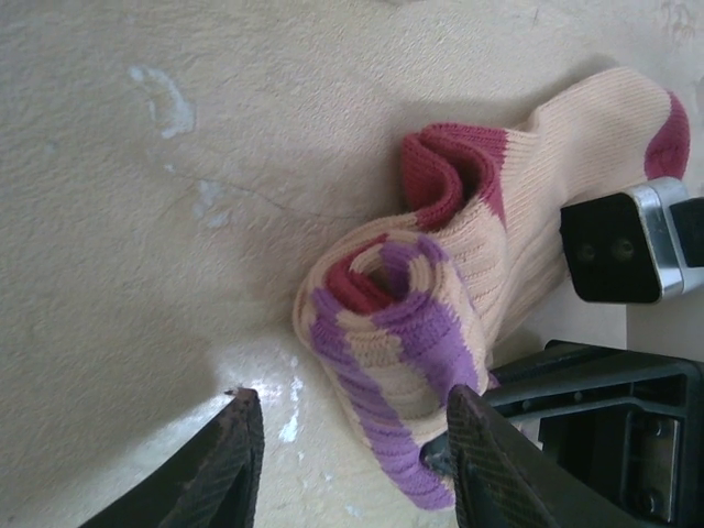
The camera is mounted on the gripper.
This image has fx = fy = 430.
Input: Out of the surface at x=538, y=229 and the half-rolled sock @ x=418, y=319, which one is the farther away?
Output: The surface at x=538, y=229
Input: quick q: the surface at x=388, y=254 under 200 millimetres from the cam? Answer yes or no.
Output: Yes
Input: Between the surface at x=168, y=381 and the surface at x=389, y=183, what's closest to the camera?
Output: The surface at x=168, y=381
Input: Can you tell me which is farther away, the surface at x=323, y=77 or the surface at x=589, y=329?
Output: The surface at x=589, y=329
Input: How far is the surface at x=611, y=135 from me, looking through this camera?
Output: 177 millimetres
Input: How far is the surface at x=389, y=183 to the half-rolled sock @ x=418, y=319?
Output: 50 millimetres
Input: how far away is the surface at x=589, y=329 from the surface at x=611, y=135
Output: 104 millimetres
